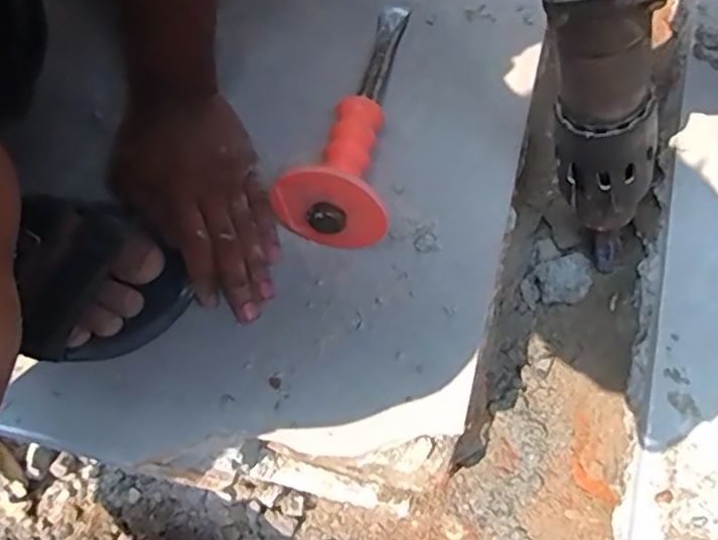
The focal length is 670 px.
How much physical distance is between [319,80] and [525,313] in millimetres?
257

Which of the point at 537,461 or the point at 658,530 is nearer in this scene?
the point at 658,530

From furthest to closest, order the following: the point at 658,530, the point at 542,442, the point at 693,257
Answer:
the point at 542,442 → the point at 693,257 → the point at 658,530

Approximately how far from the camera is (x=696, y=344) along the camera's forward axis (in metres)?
0.444

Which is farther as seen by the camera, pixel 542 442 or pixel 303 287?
pixel 542 442

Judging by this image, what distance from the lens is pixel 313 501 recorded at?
557 millimetres

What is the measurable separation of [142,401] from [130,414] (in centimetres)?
1.1

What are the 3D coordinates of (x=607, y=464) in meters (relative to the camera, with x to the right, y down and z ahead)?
(0.178, 0.140, 0.481)

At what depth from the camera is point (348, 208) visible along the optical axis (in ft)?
1.411

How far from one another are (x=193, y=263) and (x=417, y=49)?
244 mm

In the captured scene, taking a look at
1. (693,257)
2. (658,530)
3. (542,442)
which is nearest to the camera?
(658,530)

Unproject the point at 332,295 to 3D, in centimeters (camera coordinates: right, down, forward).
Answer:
(-1.8, 1.8, 46.2)

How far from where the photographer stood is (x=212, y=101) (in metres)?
0.473

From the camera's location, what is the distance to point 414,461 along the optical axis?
0.475 metres

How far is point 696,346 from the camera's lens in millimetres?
443

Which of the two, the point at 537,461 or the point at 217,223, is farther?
the point at 537,461

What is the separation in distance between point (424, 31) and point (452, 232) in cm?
17.5

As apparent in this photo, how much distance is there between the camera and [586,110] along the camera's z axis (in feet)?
1.224

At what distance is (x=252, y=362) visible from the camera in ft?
1.468

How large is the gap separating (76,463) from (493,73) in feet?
1.530

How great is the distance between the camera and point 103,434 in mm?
433

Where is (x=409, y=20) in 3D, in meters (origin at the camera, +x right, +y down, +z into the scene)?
(0.040, -0.199, 0.538)

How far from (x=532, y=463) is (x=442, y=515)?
9.2 centimetres
